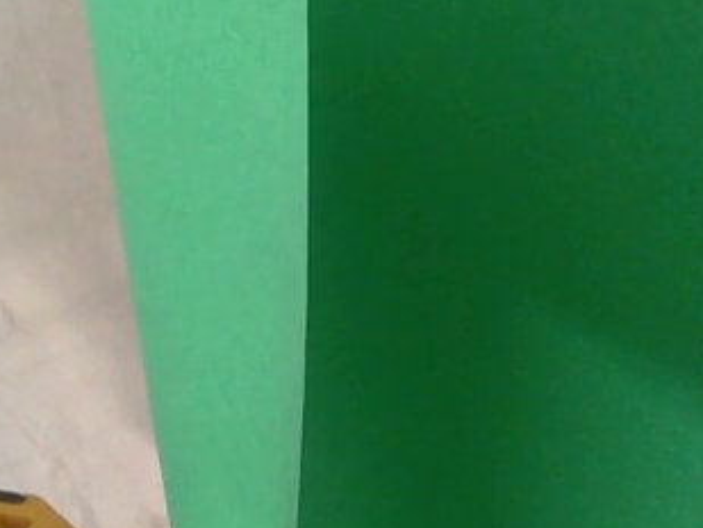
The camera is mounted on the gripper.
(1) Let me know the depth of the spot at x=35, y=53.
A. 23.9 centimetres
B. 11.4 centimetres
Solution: A.
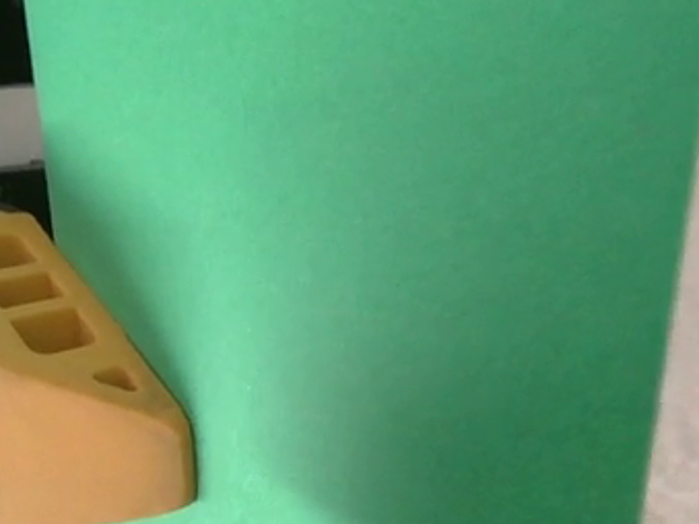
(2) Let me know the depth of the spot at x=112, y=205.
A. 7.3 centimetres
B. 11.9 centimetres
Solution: B.
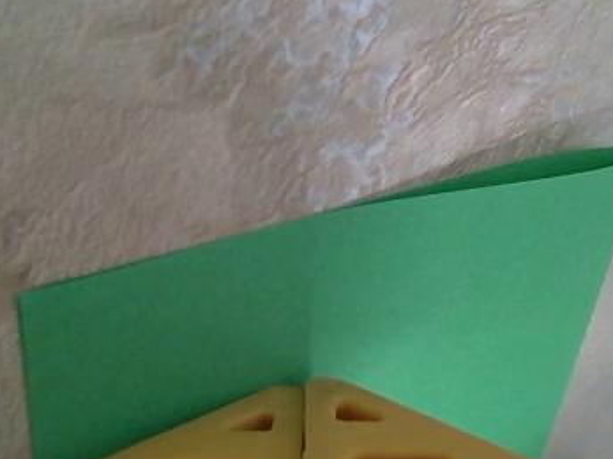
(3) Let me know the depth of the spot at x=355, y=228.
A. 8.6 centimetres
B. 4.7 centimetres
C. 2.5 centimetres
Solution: A.
